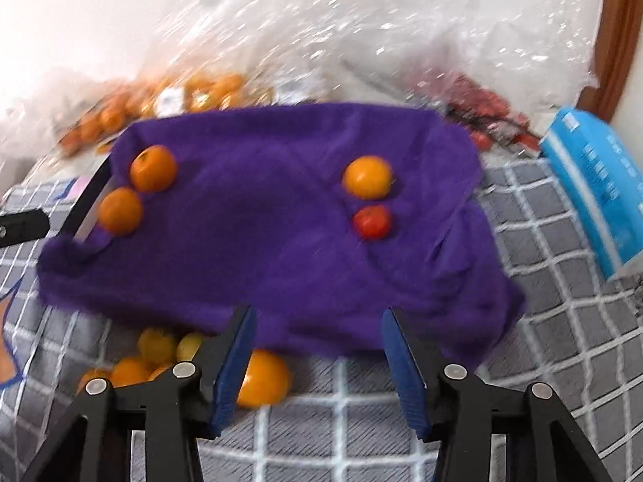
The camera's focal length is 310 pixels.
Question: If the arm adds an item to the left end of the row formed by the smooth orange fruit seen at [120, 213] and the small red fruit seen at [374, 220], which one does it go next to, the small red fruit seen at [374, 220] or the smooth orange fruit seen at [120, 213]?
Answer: The smooth orange fruit.

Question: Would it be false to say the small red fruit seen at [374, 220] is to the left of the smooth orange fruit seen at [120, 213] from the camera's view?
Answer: Yes.

